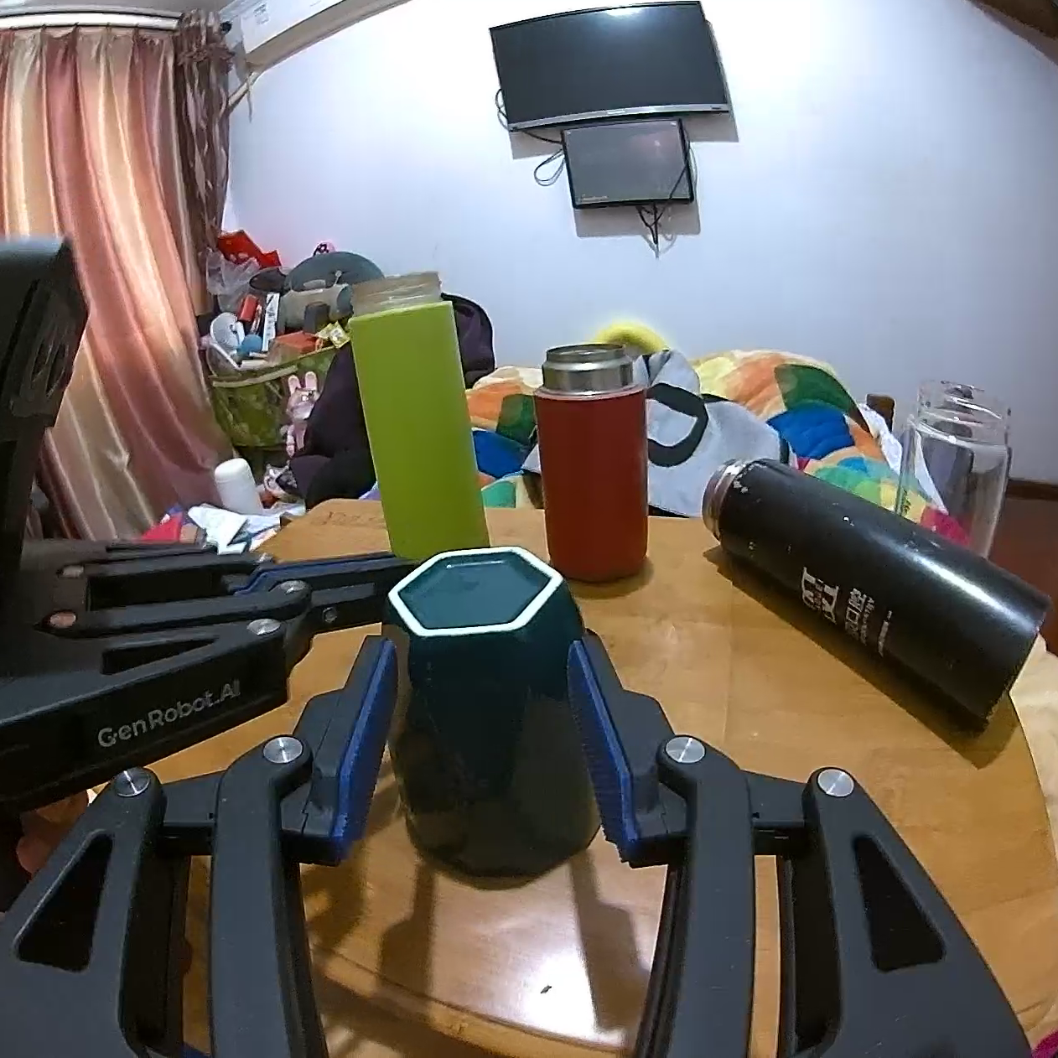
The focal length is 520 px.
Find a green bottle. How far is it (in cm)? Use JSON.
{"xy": [401, 329], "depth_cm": 26.3}
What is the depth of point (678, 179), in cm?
125.3
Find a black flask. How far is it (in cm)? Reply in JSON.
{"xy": [839, 571], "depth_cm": 19.3}
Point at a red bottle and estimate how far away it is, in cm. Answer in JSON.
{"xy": [593, 401], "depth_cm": 24.4}
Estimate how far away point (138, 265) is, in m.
1.466
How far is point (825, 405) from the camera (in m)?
0.693
